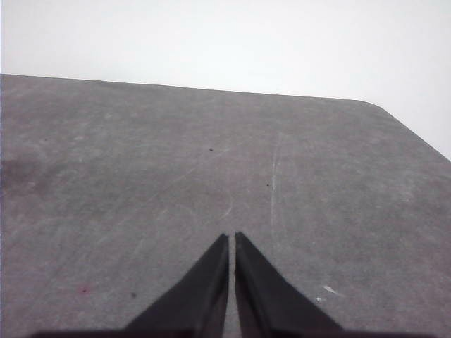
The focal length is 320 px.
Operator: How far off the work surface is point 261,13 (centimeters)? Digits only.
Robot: 16.1
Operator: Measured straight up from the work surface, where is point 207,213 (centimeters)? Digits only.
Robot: 0.0
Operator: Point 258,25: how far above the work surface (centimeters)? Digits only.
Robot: 13.8
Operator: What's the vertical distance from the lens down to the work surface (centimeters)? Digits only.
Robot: 21.1
